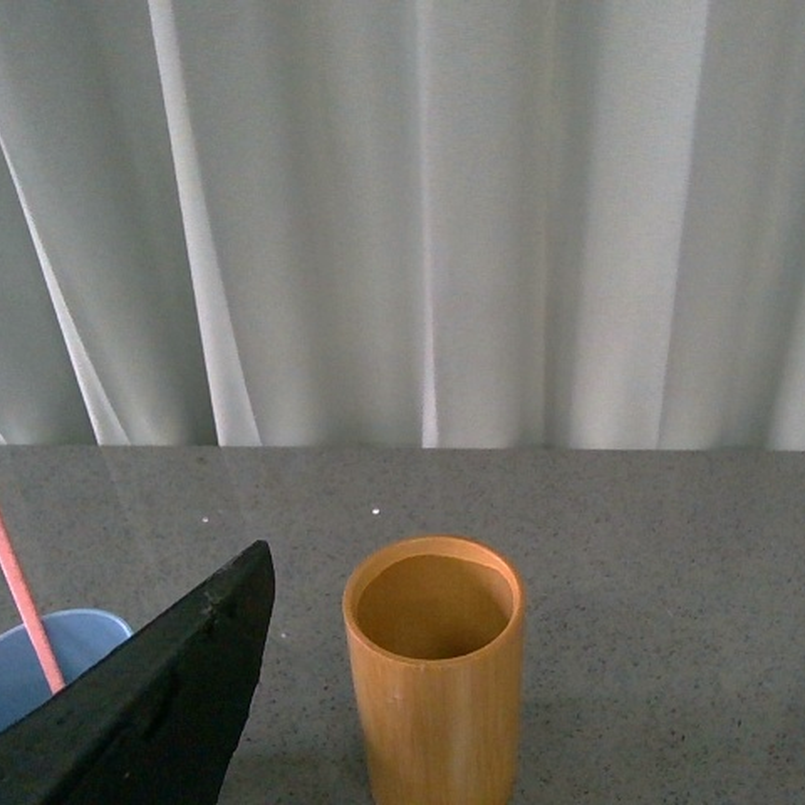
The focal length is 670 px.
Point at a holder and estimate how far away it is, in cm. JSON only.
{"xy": [435, 669], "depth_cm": 26.7}
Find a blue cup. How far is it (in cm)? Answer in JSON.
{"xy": [20, 673], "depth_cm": 31.9}
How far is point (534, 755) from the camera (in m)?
0.370
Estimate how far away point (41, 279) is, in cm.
59.2
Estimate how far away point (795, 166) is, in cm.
52.3
